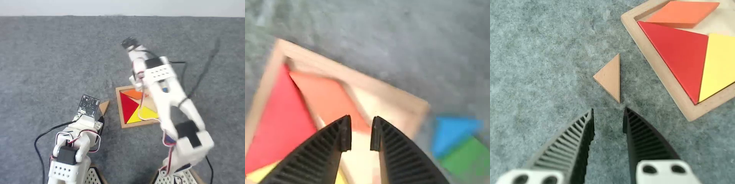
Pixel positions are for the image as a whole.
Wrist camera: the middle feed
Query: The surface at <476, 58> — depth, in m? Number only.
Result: 0.177
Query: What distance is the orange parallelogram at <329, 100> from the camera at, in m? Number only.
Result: 0.171
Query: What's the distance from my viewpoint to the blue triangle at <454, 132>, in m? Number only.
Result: 0.182
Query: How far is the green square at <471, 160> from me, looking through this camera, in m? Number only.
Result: 0.188
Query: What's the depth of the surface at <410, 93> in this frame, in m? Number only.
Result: 0.180
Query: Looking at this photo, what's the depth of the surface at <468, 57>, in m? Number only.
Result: 0.176
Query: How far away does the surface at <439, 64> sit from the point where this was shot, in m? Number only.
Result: 0.176
